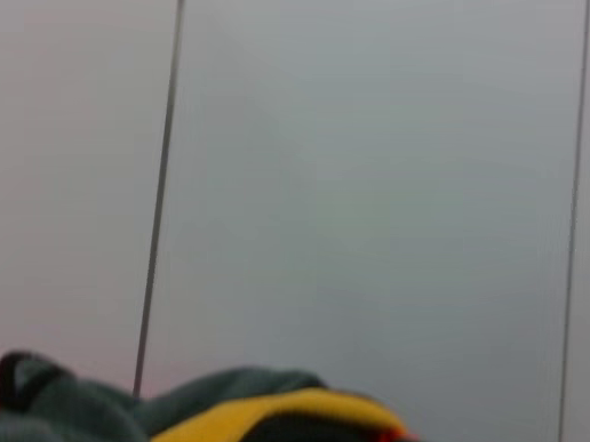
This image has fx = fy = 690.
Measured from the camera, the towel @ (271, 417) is 35.5 centimeters away.
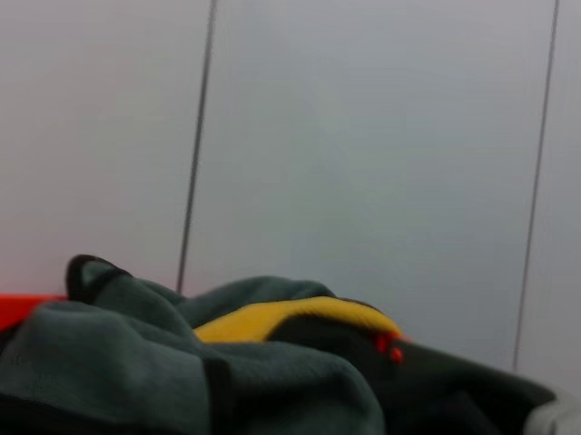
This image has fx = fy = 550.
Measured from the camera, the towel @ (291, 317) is 34.8 centimeters away.
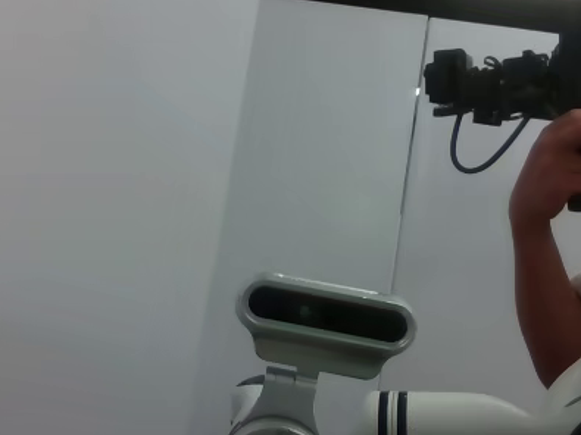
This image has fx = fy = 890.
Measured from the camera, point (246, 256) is 147.6 centimeters away.
